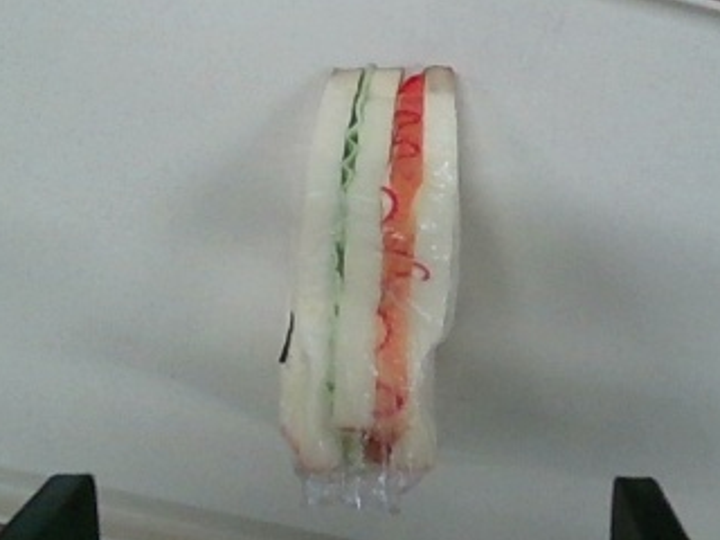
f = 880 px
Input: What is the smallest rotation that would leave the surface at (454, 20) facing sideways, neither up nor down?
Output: 90°
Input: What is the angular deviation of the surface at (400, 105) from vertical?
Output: 36°
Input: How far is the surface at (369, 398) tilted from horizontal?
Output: 31°
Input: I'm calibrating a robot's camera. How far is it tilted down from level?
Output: 73°
